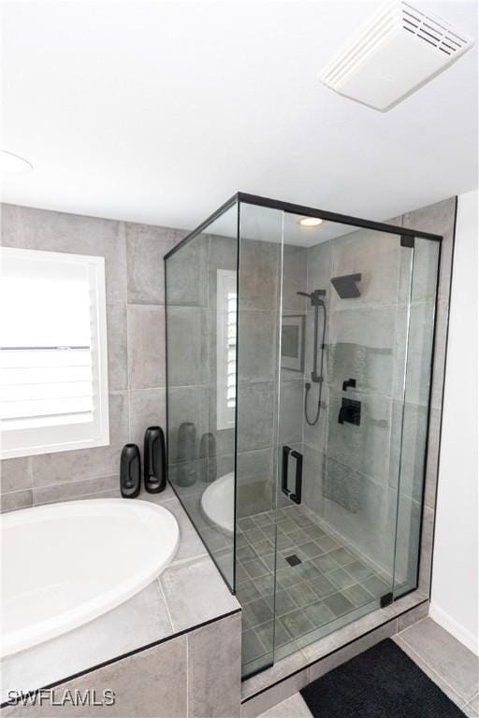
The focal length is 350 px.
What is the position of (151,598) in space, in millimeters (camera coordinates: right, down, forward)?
(-376, 1020, 1477)

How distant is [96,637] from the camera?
1290 millimetres

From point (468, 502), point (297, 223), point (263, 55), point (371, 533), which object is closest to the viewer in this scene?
point (263, 55)

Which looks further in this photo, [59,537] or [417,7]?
[59,537]

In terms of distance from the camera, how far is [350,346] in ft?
6.57

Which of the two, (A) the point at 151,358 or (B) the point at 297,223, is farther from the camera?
(A) the point at 151,358

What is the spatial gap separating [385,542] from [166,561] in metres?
1.33

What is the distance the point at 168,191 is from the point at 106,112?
665 mm

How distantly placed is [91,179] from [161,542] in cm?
185

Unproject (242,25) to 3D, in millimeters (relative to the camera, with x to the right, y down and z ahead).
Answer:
(7, -742, 773)

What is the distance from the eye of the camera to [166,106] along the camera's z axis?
1.07m

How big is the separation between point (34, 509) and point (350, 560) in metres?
1.94

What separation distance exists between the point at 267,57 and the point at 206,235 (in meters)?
0.89

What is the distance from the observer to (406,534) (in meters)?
2.09

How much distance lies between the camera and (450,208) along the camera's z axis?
187 centimetres

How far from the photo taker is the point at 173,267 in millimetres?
2252

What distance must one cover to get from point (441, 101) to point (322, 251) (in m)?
0.74

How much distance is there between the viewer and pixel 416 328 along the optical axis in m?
1.98

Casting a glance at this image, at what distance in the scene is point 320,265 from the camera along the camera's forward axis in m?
1.75

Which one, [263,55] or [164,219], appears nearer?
[263,55]

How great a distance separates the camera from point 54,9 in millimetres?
737

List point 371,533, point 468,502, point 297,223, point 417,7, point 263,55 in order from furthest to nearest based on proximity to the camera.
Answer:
point 371,533, point 468,502, point 297,223, point 263,55, point 417,7

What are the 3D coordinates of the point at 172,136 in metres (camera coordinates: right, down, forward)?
(-0.24, -0.80, 1.24)
